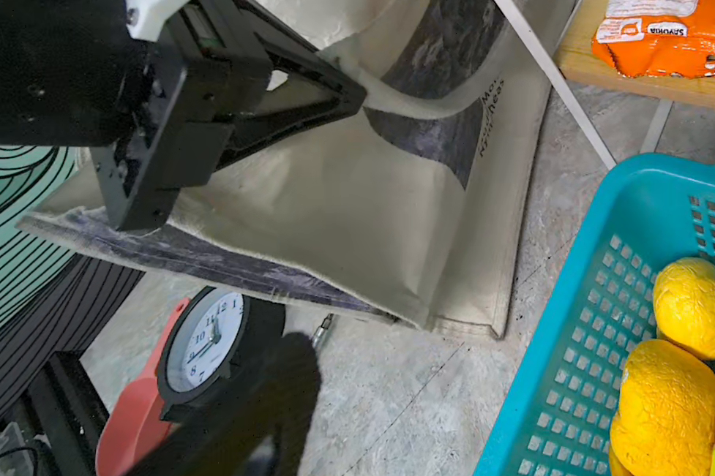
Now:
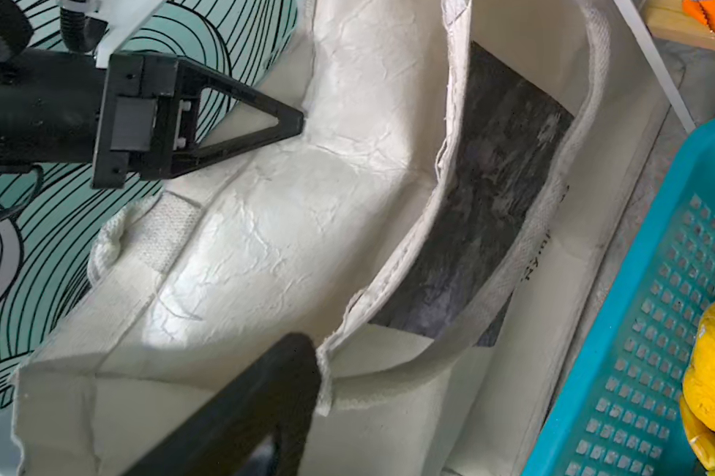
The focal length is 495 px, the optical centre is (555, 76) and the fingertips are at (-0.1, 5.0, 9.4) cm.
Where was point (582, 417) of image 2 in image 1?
out of view
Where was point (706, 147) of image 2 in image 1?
[624, 185]
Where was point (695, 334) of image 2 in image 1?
[620, 379]
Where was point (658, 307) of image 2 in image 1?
[581, 355]
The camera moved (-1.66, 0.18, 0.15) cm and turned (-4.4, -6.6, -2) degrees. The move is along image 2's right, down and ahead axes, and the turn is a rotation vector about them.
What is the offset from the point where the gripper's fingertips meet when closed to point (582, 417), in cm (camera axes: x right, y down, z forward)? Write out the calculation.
Same point in image 1: out of view, so can't triangulate
Estimated depth ≈ 26.2 cm
Right of the camera ≈ 1.4 cm
Down from the camera ≈ 17.0 cm
From the fingertips = (right, down, depth) - fingertips = (1.4, 17.0, 26.2) - (-0.1, 5.0, 9.4) = (1.5, 12.0, 16.8) cm
If I closed now, would that point be between the fingertips? no
